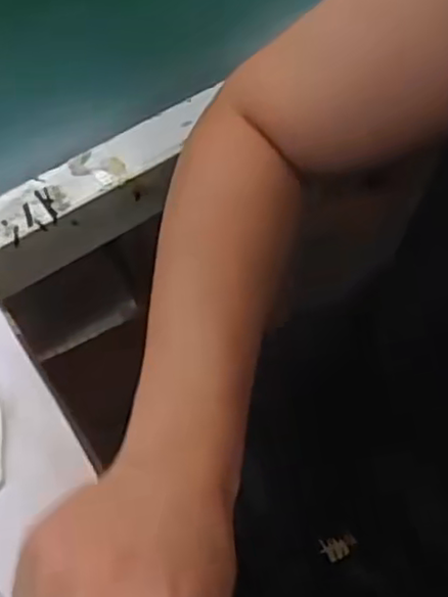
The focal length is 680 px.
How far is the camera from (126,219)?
1.647 feet

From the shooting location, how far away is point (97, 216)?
1.560 ft

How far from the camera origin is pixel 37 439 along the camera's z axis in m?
0.37

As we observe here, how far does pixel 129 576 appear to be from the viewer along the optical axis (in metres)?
0.25

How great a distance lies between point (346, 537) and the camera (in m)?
0.47

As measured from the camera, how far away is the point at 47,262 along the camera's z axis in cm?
48.2

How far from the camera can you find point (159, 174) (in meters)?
0.48

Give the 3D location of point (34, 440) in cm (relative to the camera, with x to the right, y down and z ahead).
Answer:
(-10.4, 7.7, 37.1)

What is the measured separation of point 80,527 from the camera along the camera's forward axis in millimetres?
266

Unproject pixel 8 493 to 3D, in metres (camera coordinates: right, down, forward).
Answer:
(-0.115, 0.104, 0.363)

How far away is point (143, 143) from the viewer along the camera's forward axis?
0.48m

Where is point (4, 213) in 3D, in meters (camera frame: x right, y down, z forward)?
(-0.149, -0.058, 0.452)
